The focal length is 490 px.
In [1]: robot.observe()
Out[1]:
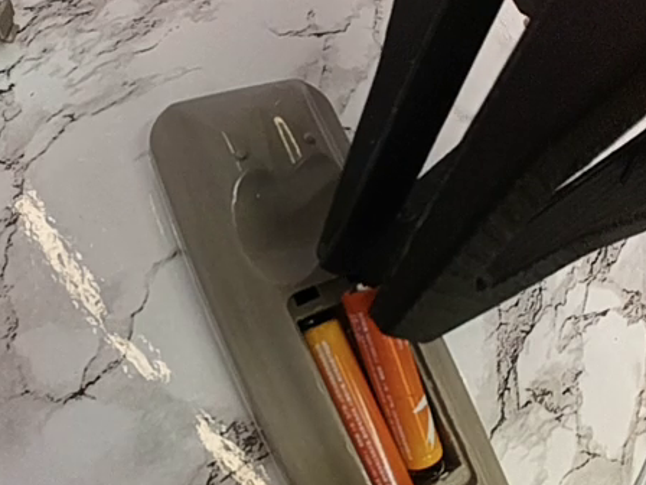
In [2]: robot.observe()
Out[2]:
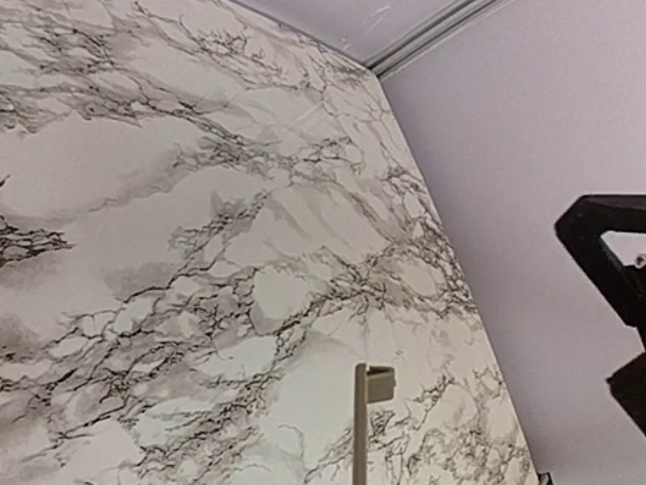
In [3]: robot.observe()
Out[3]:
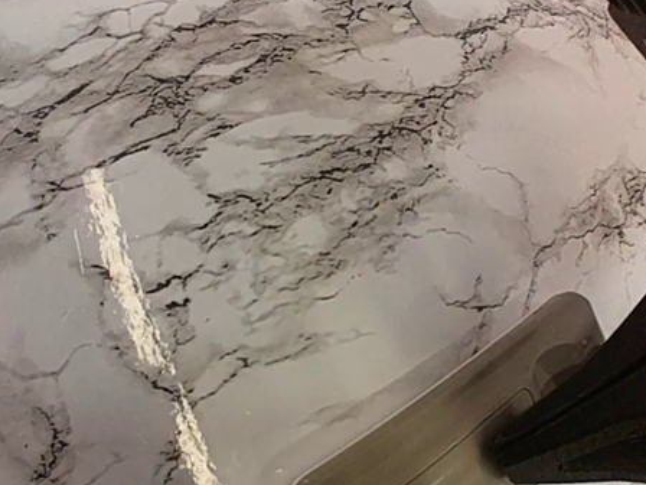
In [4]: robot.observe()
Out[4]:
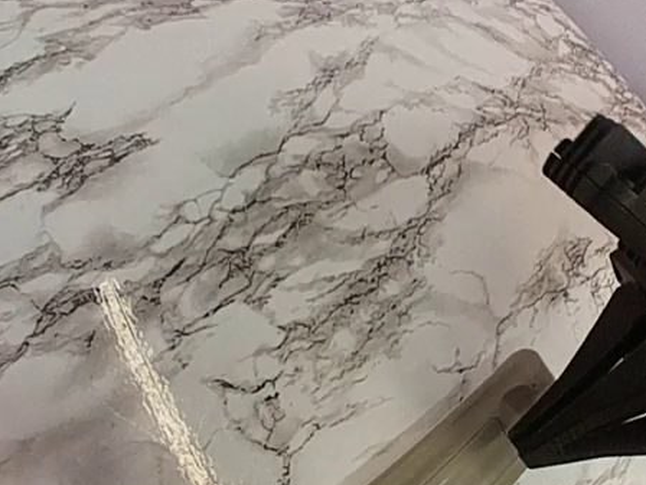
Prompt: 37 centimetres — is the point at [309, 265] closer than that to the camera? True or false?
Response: True.

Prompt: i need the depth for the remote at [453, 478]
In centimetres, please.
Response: Somewhere near 18.9 centimetres.

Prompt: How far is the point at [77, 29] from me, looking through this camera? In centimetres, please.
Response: About 27.8 centimetres.

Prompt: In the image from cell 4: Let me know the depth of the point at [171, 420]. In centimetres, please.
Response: About 18.9 centimetres.

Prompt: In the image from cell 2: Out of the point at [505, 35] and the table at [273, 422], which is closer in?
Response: The table at [273, 422].

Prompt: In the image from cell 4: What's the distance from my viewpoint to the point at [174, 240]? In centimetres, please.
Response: Close to 23.0 centimetres.

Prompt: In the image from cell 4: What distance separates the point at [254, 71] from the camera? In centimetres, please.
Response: The depth is 30.2 centimetres.

